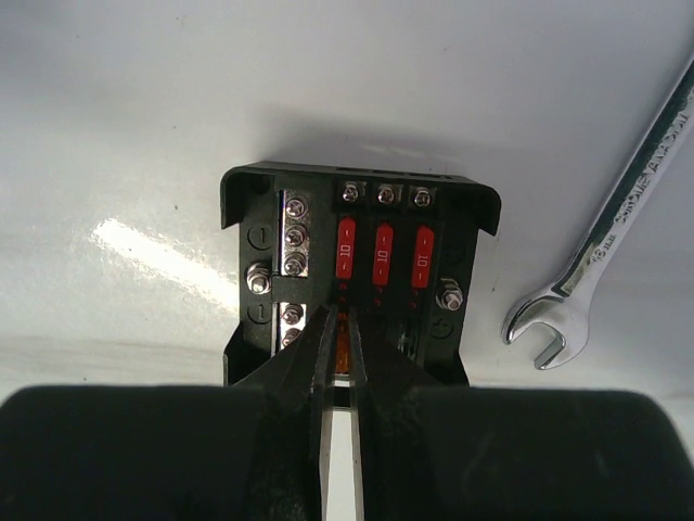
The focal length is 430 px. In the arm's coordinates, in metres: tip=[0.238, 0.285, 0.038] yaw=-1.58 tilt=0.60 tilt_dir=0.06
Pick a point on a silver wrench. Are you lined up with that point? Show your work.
Silver wrench: pixel (560, 306)
Where the gripper would land if lowered vertically: (340, 287)
Offset right in the image ≈ 0.089 m
Offset up in the image ≈ -0.006 m
Image right, in the arm's axes = (cos(yaw), sin(yaw)) = (cos(-1.58), sin(-1.58)) = (-0.009, -1.000)
Image up, in the arm's axes = (-sin(yaw), cos(yaw)) = (1.000, -0.009)
Move = offset right * image right + offset up * image up = 0.089 * (-0.009, -1.000) + (-0.006) * (1.000, -0.009) = (-0.007, -0.089) m
Target = tip + move = (0.238, 0.285) + (-0.007, -0.089) = (0.231, 0.196) m
Length of the move = sqrt((-0.007)^2 + (-0.089)^2) = 0.089 m
Lined up (within 0.02 m)? 0.089 >= 0.02, so no
